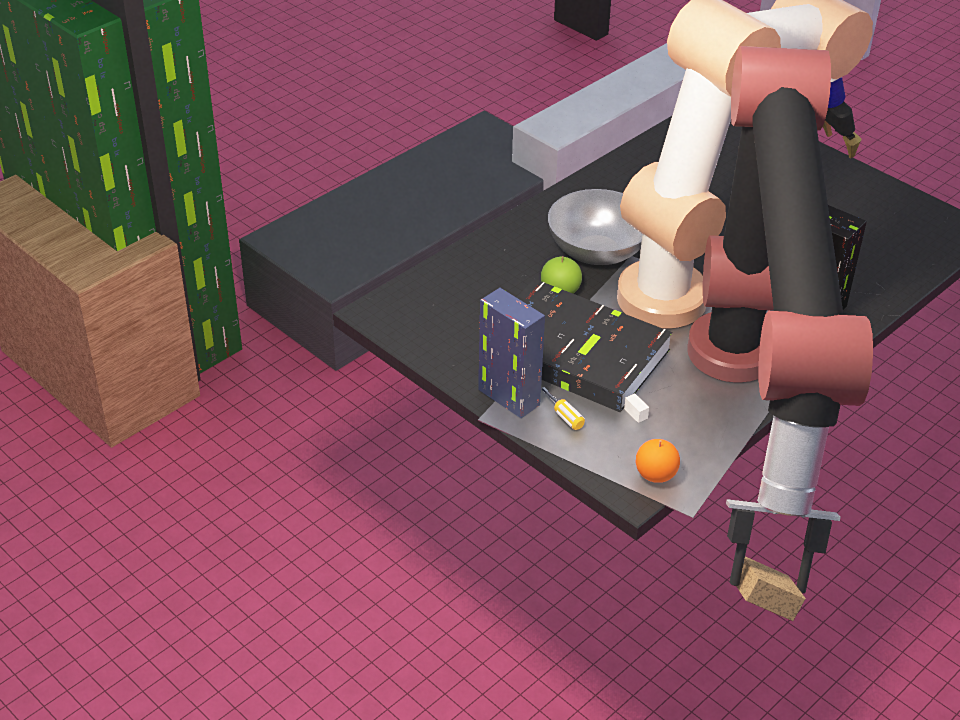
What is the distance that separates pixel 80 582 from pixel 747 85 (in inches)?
66.78

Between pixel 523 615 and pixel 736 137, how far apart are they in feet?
3.222

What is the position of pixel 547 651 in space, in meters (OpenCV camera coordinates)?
(0.126, 0.546, 2.741)

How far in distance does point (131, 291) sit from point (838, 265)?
1446 mm

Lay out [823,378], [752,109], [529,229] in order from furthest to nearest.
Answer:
1. [529,229]
2. [752,109]
3. [823,378]

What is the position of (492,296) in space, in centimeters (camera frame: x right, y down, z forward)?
(1.7, -8.8, 202.8)

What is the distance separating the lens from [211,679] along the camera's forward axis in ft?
8.804

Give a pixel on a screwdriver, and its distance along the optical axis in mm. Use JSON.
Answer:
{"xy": [566, 411], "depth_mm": 2073}

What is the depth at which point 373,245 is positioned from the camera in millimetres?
3333

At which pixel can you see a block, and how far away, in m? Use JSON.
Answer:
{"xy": [636, 408], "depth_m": 2.078}

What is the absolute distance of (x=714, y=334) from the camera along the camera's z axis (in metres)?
2.154

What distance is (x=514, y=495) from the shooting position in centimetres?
303.8

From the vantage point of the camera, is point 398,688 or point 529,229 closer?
point 529,229

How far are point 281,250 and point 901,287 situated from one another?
1.496 metres

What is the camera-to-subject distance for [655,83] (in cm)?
367.8

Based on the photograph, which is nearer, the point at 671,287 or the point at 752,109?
the point at 752,109

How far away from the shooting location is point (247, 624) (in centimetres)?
277.9

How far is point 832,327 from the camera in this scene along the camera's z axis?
1636 mm

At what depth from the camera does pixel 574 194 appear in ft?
7.893
